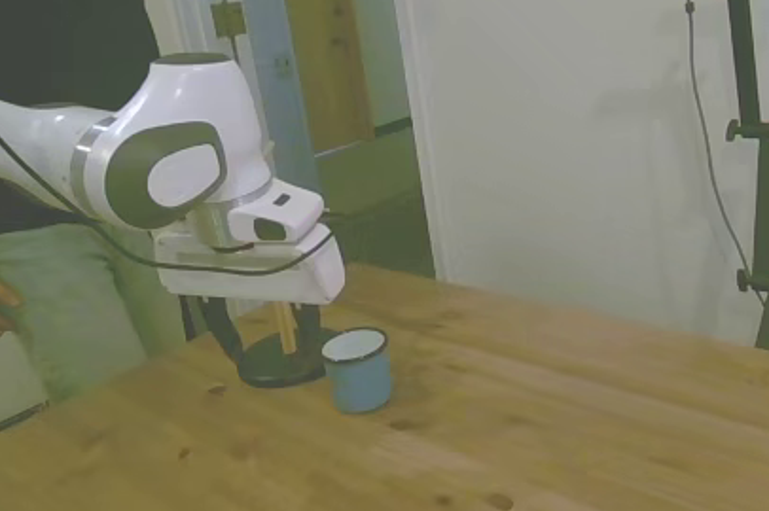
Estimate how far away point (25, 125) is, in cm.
63.4
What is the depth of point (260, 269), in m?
0.741
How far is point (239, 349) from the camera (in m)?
0.824
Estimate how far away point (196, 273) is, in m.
0.766
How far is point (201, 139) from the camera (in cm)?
63.1
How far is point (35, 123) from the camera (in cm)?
64.0
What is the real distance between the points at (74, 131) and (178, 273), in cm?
20.5
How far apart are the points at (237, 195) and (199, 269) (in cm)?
12.0
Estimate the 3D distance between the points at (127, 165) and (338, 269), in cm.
23.2
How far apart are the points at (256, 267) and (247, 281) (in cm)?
2.2
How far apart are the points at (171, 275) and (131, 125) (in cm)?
22.6
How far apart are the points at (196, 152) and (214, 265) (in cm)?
17.2
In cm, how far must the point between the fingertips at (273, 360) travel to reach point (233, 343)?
4.7
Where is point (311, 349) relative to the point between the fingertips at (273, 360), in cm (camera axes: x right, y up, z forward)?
4.6, 1.8, -2.4
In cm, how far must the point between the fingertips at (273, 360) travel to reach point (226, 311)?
7.6
